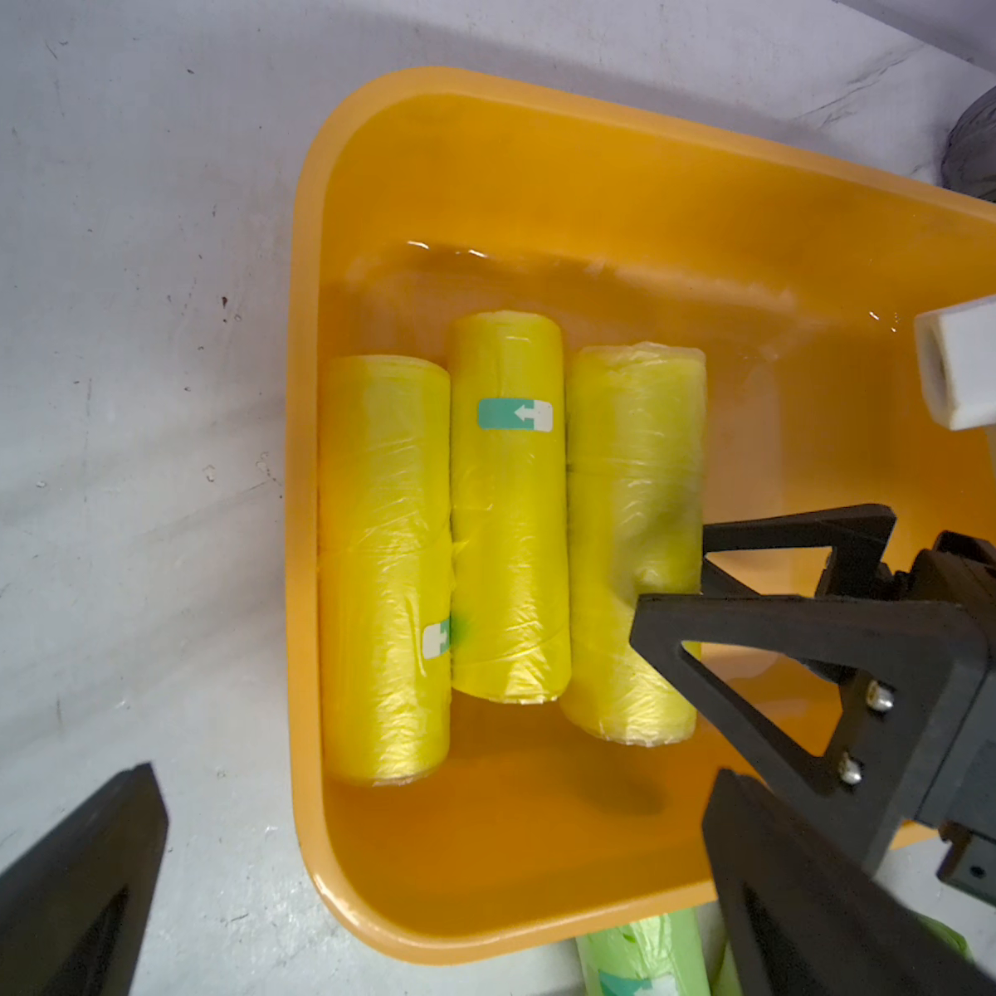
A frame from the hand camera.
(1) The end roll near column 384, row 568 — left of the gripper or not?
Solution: Yes
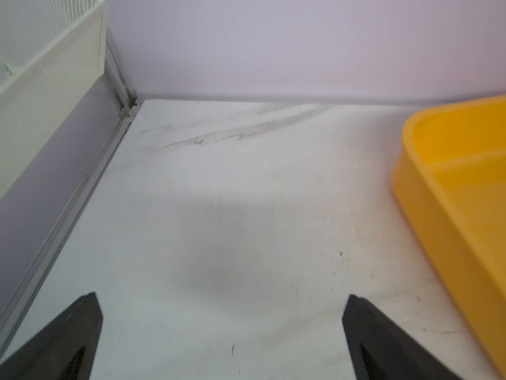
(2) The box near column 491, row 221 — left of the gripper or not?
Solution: No
